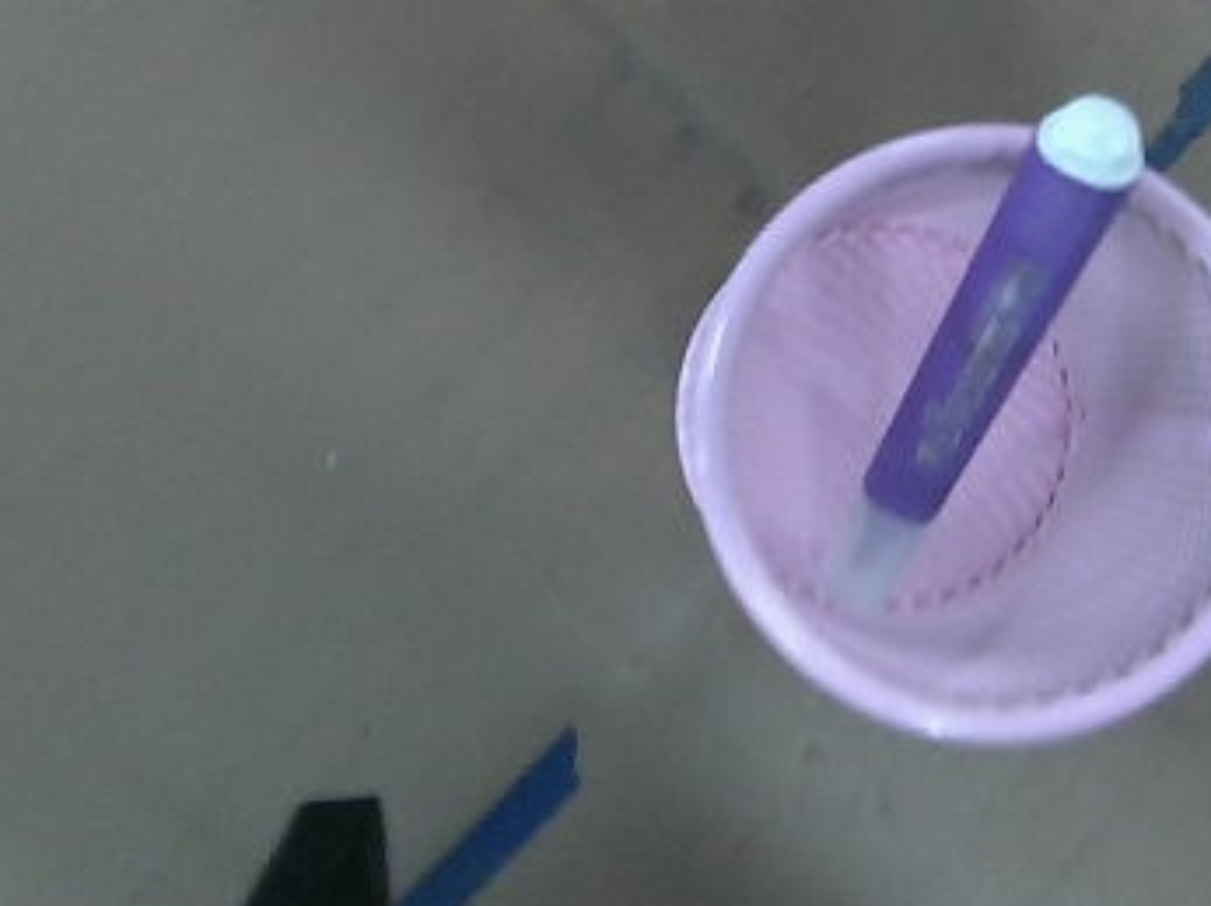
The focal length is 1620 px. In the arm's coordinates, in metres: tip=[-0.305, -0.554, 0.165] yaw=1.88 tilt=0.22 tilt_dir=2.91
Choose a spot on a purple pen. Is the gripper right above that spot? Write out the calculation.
Purple pen: pixel (1079, 169)
Going straight down, the gripper lands at: (798, 676)
Gap right in the picture ≈ 0.037 m
Gap up in the picture ≈ 0.071 m
Picture right, in the arm's axes = (cos(yaw), sin(yaw)) = (cos(1.88), sin(1.88)) = (-0.304, 0.953)
Picture up, in the arm's axes = (-sin(yaw), cos(yaw)) = (-0.953, -0.304)
Move = gap right × picture right + gap up × picture up = 0.037 × (-0.304, 0.953) + 0.071 × (-0.953, -0.304) = (-0.079, 0.014) m
Target = tip + move = (-0.305, -0.554) + (-0.079, 0.014) = (-0.384, -0.540) m
Length of the move = √((-0.079)² + 0.014²) = 0.080 m
Lined up (within 0.02 m)? 0.080 ≥ 0.02, so no
